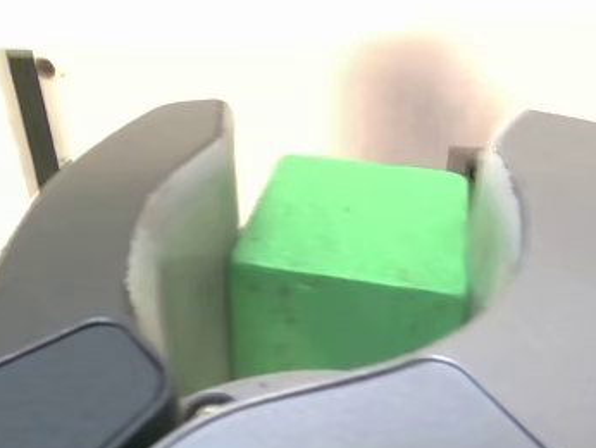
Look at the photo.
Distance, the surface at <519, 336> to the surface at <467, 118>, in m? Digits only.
0.215

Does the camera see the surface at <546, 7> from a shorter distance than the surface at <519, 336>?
no

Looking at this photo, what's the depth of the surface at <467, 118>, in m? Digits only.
0.270

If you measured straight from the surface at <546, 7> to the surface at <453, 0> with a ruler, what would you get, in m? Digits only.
0.032

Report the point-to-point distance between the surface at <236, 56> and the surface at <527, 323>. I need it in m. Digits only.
0.213

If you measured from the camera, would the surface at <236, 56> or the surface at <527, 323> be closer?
surface at <527, 323>

